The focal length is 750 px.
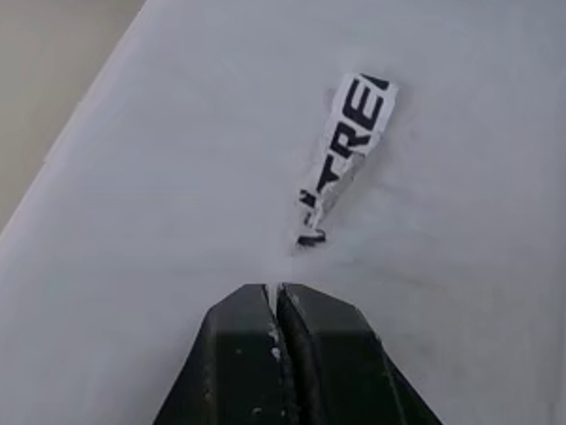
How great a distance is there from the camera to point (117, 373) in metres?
0.094

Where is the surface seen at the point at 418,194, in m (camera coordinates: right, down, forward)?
(0.021, -0.003, 0.120)

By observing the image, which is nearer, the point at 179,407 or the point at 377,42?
the point at 179,407

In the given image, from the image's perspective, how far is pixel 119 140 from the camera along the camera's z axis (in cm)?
11.8

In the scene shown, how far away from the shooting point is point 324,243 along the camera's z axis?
4.36 inches

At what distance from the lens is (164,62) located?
12.9 cm

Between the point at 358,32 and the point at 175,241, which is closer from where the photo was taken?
the point at 175,241

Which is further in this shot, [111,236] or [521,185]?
[521,185]

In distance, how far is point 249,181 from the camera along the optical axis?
115 millimetres

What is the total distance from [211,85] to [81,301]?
0.045 m

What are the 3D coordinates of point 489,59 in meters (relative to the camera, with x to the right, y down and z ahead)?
(0.037, -0.028, 0.142)

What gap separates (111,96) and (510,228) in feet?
0.224

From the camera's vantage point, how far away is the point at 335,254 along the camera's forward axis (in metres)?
0.110

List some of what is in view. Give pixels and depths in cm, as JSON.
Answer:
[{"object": "lid", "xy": [343, 160], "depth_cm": 12.0}]

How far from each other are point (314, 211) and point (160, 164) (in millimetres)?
25

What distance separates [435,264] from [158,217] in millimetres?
42

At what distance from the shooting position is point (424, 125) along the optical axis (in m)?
0.128

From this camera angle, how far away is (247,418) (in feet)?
0.222
